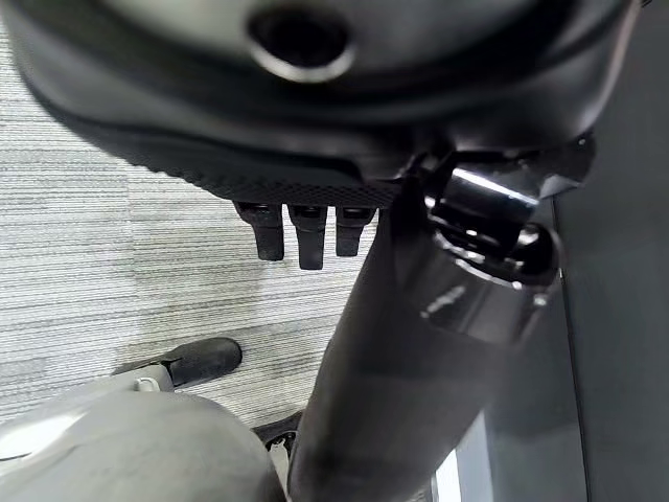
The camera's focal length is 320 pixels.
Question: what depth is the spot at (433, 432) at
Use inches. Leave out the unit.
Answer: 3.4

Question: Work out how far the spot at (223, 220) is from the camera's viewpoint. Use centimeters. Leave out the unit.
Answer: 59.3

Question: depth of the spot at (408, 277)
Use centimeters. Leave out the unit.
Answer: 7.3

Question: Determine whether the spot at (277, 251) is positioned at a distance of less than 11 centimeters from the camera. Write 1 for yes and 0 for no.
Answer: 0

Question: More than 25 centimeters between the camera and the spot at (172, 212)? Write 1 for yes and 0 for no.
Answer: 1

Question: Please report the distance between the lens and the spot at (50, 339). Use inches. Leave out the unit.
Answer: 20.0

